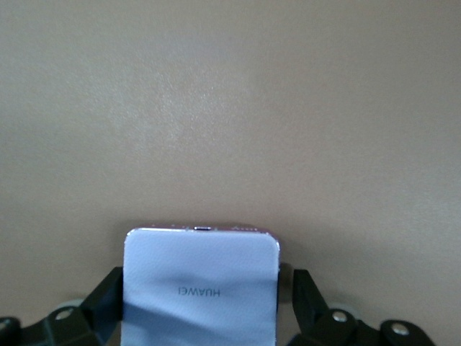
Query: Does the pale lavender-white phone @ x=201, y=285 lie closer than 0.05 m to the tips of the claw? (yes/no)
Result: Yes
